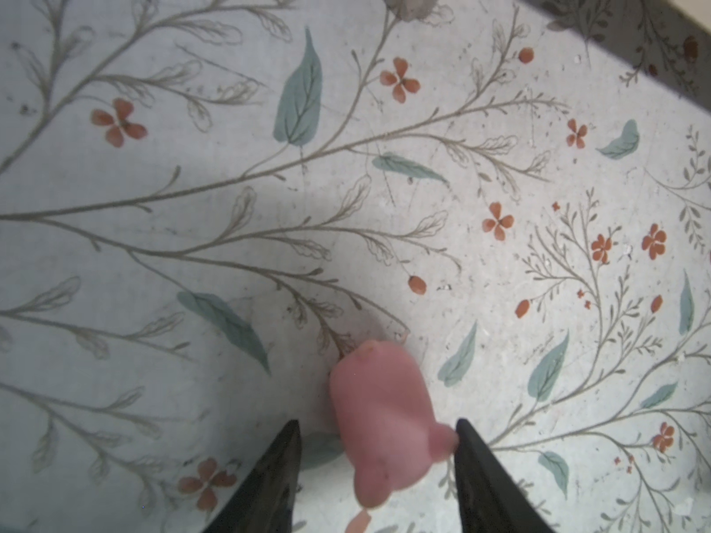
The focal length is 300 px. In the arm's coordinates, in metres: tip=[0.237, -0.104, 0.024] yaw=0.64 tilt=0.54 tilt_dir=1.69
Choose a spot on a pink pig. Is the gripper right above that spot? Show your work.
Pink pig: pixel (395, 439)
Where the gripper would land: (373, 440)
Error right in the picture ≈ 0.003 m
Error up in the picture ≈ 0.007 m
Picture right, in the arm's axes = (cos(yaw), sin(yaw)) = (cos(0.64), sin(0.64)) = (0.802, 0.597)
Picture up, in the arm's axes = (-sin(yaw), cos(yaw)) = (-0.597, 0.802)
Move = error right × picture right + error up × picture up = 0.003 × (0.802, 0.597) + 0.007 × (-0.597, 0.802) = (-0.002, 0.007) m
Goal = tip + move = (0.237, -0.104) + (-0.002, 0.007) = (0.235, -0.097) m
Length of the move = √((-0.002)² + 0.007²) = 0.007 m
Lined up (within 0.02 m)? 0.007 < 0.02, so yes
